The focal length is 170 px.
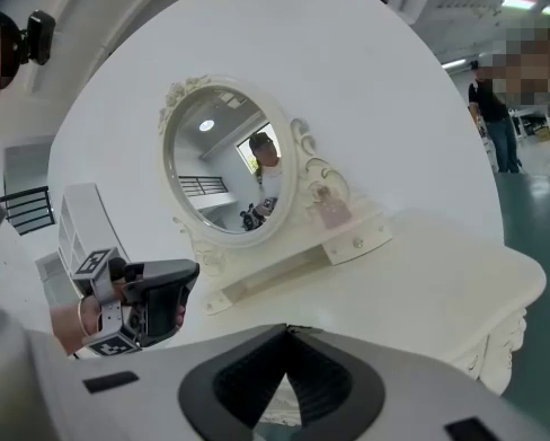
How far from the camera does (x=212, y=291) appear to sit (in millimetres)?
563

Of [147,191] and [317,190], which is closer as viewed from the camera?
[317,190]

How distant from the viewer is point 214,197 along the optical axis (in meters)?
0.656

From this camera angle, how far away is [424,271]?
220 millimetres

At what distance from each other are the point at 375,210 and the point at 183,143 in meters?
0.748

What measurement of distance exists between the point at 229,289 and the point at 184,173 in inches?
19.99

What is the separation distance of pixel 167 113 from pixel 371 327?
0.906m

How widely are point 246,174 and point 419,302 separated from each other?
59.0 centimetres

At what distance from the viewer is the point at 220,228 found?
66.6cm

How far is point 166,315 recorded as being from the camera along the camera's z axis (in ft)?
0.636

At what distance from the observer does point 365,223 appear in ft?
1.217

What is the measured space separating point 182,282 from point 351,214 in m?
0.395

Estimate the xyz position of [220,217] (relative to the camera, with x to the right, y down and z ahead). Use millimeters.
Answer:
(-216, -16, 662)

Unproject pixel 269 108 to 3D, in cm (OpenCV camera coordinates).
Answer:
(-1.8, -34.3, 48.2)

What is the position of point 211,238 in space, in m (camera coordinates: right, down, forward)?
(-0.249, 0.067, 0.642)

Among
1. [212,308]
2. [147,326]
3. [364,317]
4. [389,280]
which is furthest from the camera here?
[212,308]

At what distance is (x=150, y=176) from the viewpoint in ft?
2.254

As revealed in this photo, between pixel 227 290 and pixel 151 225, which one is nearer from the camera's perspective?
pixel 227 290

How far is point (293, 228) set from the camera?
55.3 cm

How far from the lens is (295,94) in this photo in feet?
1.551

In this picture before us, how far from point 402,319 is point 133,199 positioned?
1134 mm

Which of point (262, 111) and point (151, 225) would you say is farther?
point (151, 225)

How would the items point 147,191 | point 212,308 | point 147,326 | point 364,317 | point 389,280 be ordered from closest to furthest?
1. point 147,326
2. point 364,317
3. point 389,280
4. point 212,308
5. point 147,191
